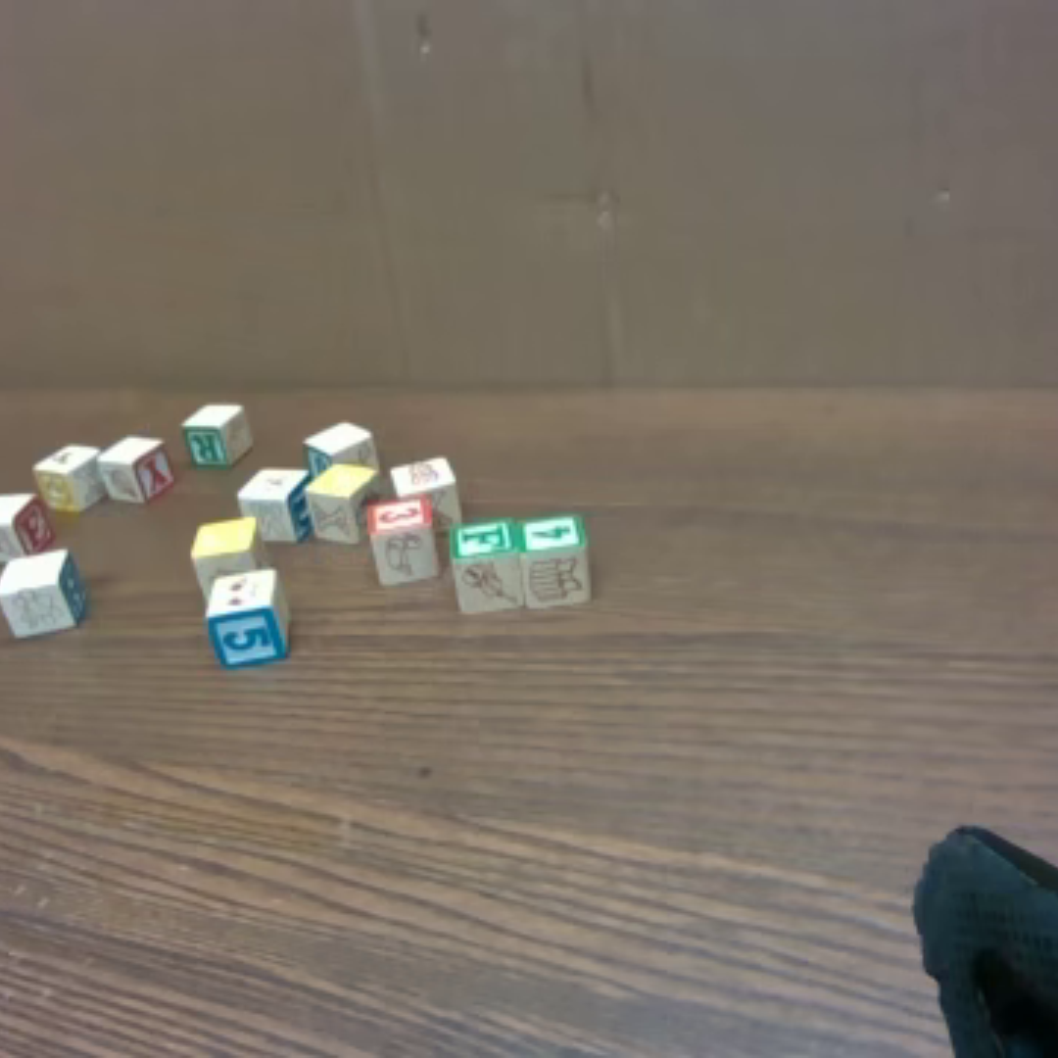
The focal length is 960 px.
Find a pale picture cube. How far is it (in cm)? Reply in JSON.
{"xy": [39, 586], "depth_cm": 46.1}
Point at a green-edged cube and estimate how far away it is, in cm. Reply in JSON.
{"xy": [489, 548], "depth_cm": 42.8}
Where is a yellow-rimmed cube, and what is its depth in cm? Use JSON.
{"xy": [227, 548], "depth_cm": 46.3}
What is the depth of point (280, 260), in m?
0.684
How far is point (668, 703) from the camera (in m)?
0.369
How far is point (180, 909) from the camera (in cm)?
31.7
